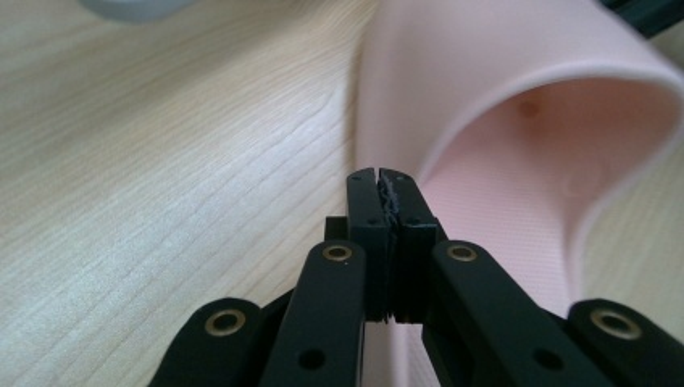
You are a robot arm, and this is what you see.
Please identify which of the pink slipper located at 517,162 and the point at 189,353 is nearest the camera.
Answer:
the point at 189,353
camera-to-point at 252,55 minus camera-to-point at 228,199?
Answer:
22 mm
Distance, the point at 16,203 to the pink slipper located at 517,162?
Answer:
215 mm
Straight-line distance, the point at 228,199 to the point at 118,181?
Answer:
40 mm
The point at 444,160: how much farther than the point at 118,181?
Answer:
44 mm
Depth reading at the point at 16,203?
Answer:
118 mm
what is distance of the point at 107,174 to the camera
Answer:
128 mm
Quick check: how far is the point at 444,160 from the point at 252,55?
Answer:
103 mm
